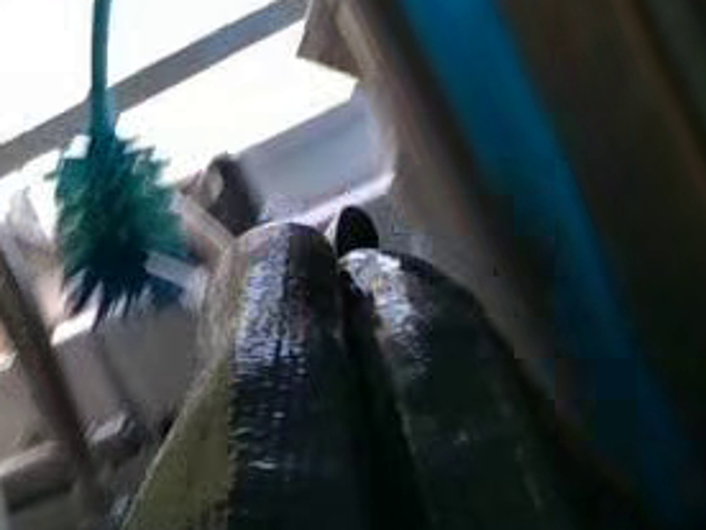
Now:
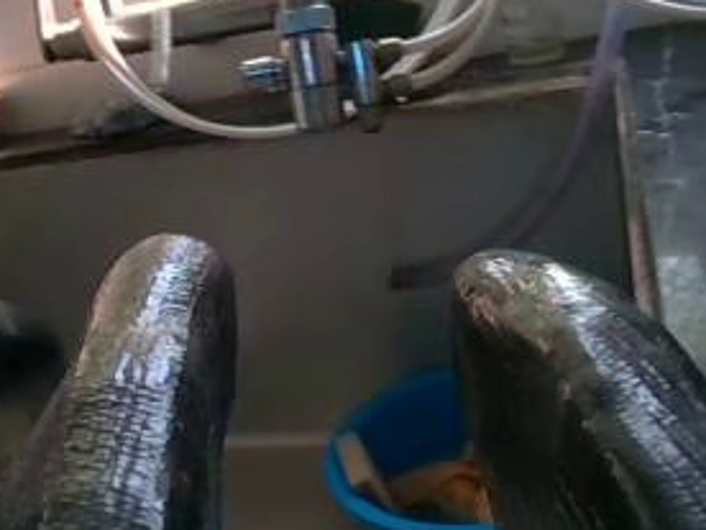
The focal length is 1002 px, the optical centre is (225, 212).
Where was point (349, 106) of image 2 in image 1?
out of view
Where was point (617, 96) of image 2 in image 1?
hidden
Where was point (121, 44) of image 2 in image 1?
out of view
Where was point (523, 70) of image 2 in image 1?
hidden
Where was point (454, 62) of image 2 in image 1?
out of view
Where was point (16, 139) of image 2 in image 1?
out of view
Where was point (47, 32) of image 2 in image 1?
out of view
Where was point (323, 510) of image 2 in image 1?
out of view
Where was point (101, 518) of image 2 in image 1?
on the gripper
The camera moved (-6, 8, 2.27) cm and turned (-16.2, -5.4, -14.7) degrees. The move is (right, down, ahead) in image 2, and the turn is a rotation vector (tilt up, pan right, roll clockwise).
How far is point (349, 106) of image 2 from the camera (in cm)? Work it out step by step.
Match in image 1: out of view, so can't triangulate
Depth by eye ≈ 44.4 cm
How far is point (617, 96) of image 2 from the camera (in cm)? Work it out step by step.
Match in image 1: hidden, so can't triangulate
Depth by eye ≈ 49.8 cm
